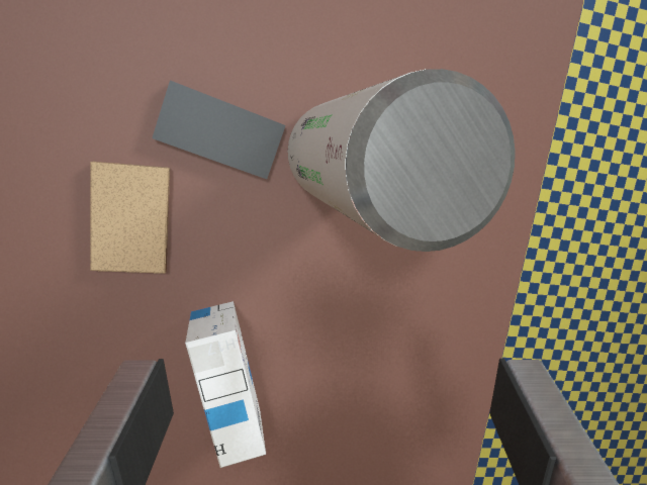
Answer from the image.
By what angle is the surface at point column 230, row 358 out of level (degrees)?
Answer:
0
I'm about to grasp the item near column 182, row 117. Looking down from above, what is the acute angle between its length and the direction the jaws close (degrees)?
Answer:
21
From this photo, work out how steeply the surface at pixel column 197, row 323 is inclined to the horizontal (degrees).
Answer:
90
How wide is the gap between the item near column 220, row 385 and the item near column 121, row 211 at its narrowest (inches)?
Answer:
1.1
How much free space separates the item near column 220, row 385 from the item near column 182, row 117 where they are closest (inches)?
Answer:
2.8
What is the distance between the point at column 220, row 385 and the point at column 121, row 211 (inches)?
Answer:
4.0
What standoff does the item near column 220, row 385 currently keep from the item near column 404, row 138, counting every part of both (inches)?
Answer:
3.0
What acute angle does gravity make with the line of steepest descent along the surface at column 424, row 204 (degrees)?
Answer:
90
